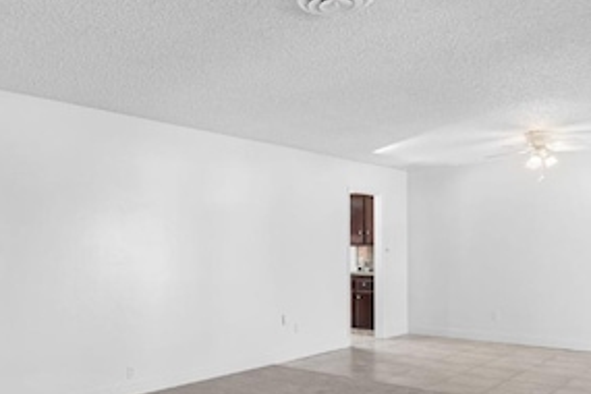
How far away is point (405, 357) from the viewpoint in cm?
735

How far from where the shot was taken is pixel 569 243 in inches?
321

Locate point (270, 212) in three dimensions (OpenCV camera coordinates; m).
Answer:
(-0.34, 0.21, 7.06)

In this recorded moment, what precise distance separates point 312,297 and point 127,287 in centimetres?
298

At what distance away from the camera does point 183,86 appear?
15.0ft

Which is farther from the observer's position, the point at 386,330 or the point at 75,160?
the point at 386,330

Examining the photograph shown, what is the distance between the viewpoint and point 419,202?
965cm

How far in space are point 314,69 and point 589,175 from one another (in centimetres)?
541

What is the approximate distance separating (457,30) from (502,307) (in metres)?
6.14

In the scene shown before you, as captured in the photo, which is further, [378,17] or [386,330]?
[386,330]

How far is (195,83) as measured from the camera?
4.51 metres

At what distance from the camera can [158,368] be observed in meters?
5.54

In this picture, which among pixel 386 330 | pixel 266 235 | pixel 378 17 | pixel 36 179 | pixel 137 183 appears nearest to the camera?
pixel 378 17

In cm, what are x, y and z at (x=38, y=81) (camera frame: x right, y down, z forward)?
(-201, -88, 435)

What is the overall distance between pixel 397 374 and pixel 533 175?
12.7 ft

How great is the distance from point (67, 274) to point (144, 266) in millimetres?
839

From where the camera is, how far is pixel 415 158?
27.8 ft

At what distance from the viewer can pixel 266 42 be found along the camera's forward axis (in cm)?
365

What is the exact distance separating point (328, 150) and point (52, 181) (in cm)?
380

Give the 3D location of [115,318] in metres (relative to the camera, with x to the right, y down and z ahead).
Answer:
(-1.72, 1.15, 5.18)

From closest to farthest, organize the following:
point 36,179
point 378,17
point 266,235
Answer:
point 378,17 < point 36,179 < point 266,235

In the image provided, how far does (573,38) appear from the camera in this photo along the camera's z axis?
376 centimetres

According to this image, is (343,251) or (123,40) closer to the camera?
(123,40)
